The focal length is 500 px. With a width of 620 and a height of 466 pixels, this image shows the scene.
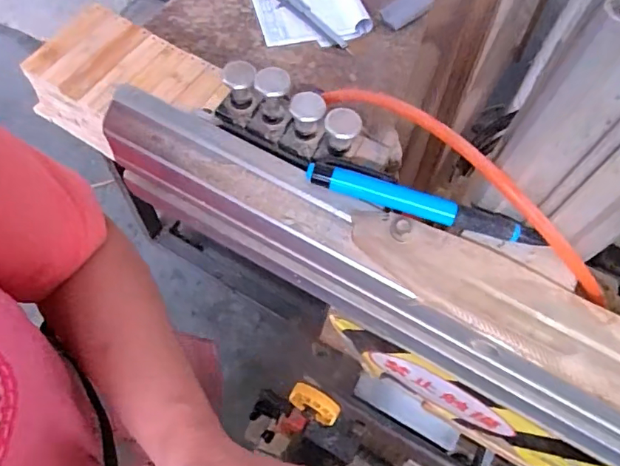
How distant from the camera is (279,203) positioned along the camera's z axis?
274 mm

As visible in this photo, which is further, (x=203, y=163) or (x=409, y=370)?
(x=409, y=370)

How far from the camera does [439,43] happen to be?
38.2 cm

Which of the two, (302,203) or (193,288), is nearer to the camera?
(302,203)

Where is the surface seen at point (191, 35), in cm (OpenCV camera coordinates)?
(-26.6, -43.8, 110.9)

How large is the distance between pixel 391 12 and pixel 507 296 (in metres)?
1.101

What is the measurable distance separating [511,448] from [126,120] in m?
0.339

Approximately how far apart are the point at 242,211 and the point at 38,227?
134 mm

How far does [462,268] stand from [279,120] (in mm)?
127

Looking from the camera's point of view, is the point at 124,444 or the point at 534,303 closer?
the point at 534,303

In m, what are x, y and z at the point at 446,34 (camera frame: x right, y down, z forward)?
(0.101, -0.148, 0.378)

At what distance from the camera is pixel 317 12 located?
1199 mm

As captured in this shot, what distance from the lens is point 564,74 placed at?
0.633 ft

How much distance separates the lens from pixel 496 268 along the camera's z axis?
25.4 cm

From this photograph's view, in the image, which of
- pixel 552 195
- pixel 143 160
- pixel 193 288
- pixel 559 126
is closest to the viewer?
pixel 559 126

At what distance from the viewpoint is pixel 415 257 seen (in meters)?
0.256

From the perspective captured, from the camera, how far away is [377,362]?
36.4 cm

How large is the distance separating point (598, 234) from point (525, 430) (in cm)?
14.7

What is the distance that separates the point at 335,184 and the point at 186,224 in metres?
1.262

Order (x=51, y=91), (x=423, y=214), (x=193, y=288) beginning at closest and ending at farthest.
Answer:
(x=423, y=214) < (x=51, y=91) < (x=193, y=288)

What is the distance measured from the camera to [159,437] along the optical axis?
0.959ft

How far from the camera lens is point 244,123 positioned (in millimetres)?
285

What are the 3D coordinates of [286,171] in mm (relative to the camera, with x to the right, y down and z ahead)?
(-13, -34, 275)
